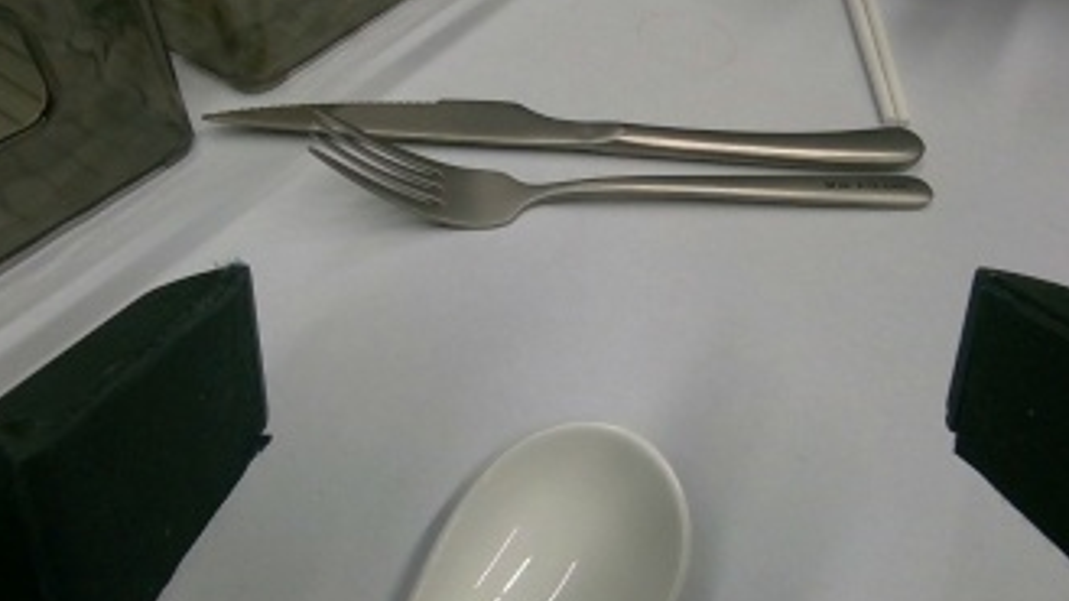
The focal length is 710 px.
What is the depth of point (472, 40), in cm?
26.7
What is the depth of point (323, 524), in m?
0.145
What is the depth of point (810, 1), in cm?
31.0
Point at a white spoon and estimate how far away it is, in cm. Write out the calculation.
Location: (553, 537)
Edge pixels: (443, 527), (690, 527)
Size in the image = 690 - 443 = 247 px
Actual size ≈ 5.0 cm
Depth = focal length · actual size / size in the image = 710 · 5.0 / 247 = 14.4 cm
